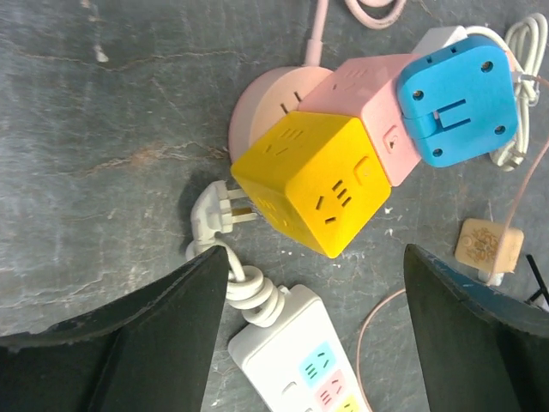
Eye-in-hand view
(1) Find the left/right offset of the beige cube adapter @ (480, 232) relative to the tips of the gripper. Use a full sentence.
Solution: The left/right displacement of the beige cube adapter @ (480, 232) relative to the tool tip is 19.9 cm right.
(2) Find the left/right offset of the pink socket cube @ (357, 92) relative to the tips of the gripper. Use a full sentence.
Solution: The left/right displacement of the pink socket cube @ (357, 92) relative to the tool tip is 2.5 cm right.
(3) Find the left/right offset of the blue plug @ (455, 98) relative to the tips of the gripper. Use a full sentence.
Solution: The left/right displacement of the blue plug @ (455, 98) relative to the tool tip is 7.6 cm right.
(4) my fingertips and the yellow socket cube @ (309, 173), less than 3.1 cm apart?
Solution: no
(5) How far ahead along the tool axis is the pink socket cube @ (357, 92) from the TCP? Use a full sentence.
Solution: The approach depth from the fingertips to the pink socket cube @ (357, 92) is about 10.4 cm.
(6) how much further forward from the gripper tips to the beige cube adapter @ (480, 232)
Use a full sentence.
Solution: The forward distance from the fingertips along the gripper's pointing direction to the beige cube adapter @ (480, 232) is 17.9 cm.
